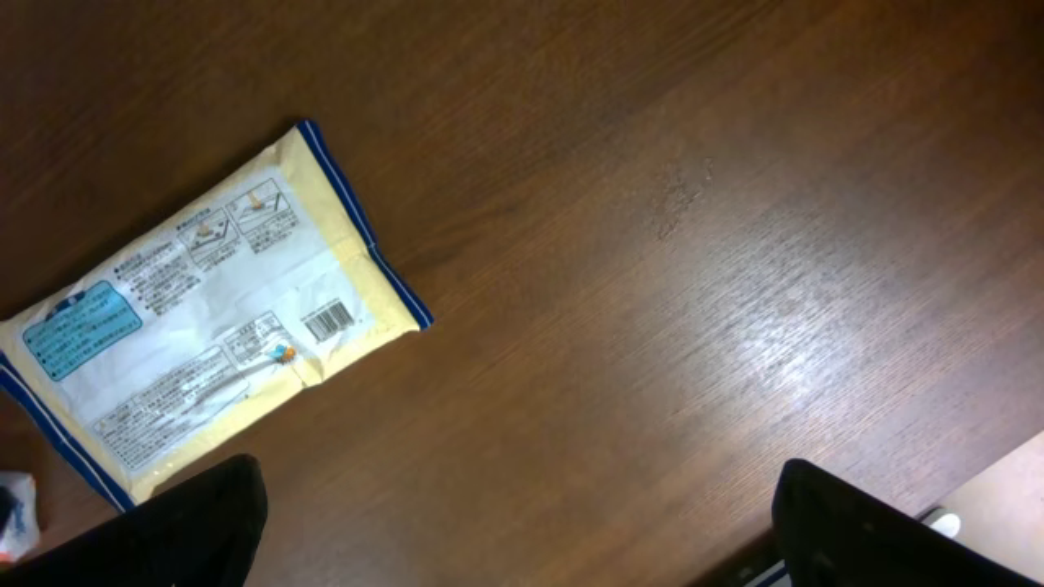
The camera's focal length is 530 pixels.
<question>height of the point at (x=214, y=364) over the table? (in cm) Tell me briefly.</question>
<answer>The point at (x=214, y=364) is 3.1 centimeters above the table.</answer>
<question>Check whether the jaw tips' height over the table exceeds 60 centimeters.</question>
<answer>No.</answer>
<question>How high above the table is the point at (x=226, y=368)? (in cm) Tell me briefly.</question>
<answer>Measured up from the table, the point at (x=226, y=368) is at 3.1 centimeters.</answer>
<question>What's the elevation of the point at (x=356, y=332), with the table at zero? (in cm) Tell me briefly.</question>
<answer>Measured up from the table, the point at (x=356, y=332) is at 2.7 centimeters.</answer>
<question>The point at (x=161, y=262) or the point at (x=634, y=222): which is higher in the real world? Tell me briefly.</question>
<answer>Of the point at (x=161, y=262) and the point at (x=634, y=222), the point at (x=161, y=262) is higher.</answer>
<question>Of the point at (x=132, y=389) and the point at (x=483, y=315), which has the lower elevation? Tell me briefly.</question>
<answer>Of the point at (x=132, y=389) and the point at (x=483, y=315), the point at (x=483, y=315) is lower.</answer>
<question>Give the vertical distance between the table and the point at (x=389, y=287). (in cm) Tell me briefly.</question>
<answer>The point at (x=389, y=287) is 2.4 centimeters above the table.</answer>
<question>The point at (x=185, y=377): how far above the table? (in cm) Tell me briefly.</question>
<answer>The point at (x=185, y=377) is 3.2 centimeters above the table.</answer>
